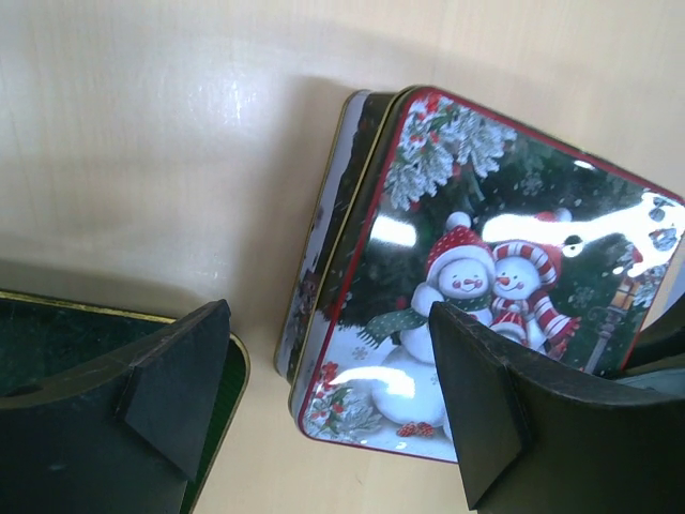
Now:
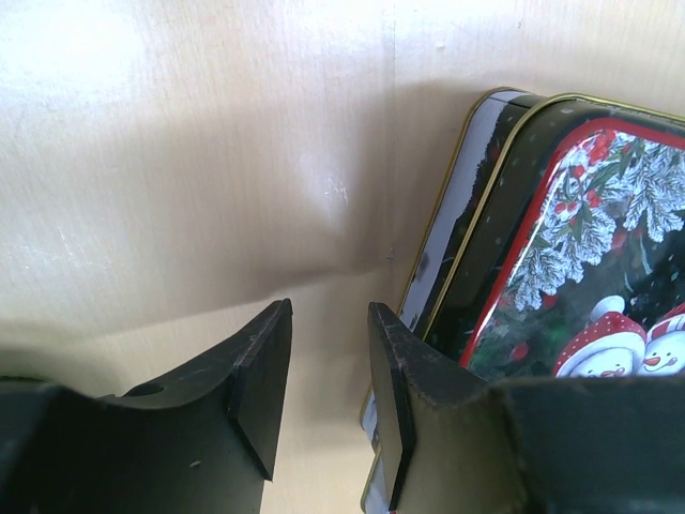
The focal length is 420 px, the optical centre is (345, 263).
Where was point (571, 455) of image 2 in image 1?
on the gripper
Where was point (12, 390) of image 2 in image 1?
on the gripper
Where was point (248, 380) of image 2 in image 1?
on the gripper
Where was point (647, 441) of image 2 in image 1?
on the gripper
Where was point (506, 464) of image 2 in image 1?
on the gripper
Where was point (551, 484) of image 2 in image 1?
on the gripper
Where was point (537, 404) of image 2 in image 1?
on the gripper
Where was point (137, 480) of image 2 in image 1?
on the gripper
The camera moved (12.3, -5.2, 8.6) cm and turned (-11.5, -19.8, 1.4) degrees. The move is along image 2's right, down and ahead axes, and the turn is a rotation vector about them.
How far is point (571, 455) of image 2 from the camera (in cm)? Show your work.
Same point in image 1: it moves with the camera, so can't triangulate
Depth ≈ 3.0 cm
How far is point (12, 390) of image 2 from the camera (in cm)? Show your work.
Same point in image 1: it moves with the camera, so can't triangulate
Depth ≈ 3.4 cm
